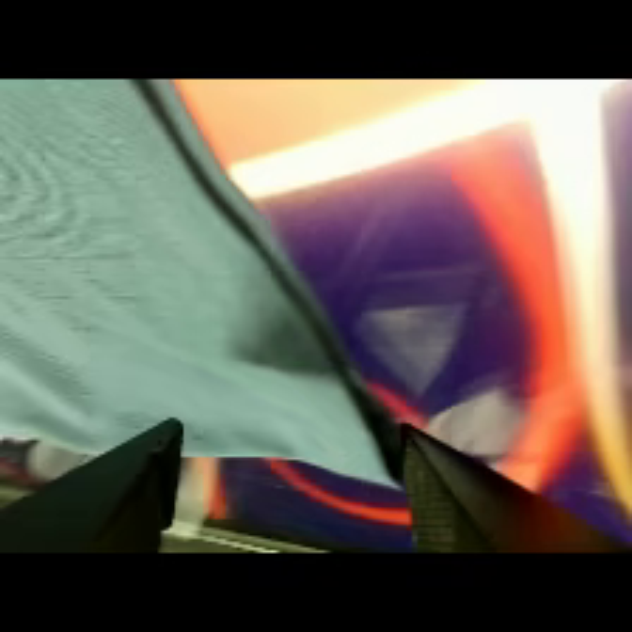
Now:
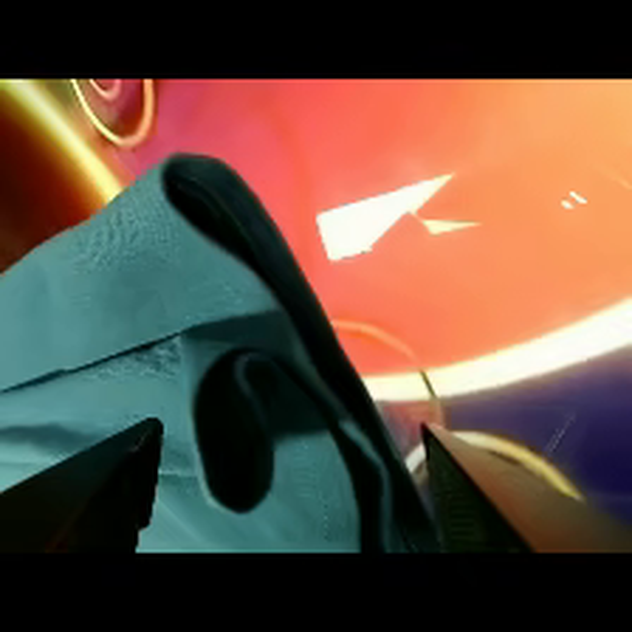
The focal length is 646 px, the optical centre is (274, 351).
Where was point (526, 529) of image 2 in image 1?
on the gripper
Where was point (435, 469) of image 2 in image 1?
on the gripper
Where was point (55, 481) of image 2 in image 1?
on the gripper
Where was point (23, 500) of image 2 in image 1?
on the gripper
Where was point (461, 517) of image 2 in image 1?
on the gripper
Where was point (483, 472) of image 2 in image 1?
on the gripper
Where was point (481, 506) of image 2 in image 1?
on the gripper
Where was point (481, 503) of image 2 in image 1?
on the gripper
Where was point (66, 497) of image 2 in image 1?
on the gripper
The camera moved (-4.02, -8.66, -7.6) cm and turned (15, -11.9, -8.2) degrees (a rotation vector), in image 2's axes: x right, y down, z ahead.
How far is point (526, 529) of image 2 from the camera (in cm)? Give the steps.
In image 1: it moves with the camera, so can't triangulate
Depth by eye ~ 11.0 cm
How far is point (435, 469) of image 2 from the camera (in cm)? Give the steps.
In image 1: it moves with the camera, so can't triangulate
Depth by eye ~ 15.5 cm
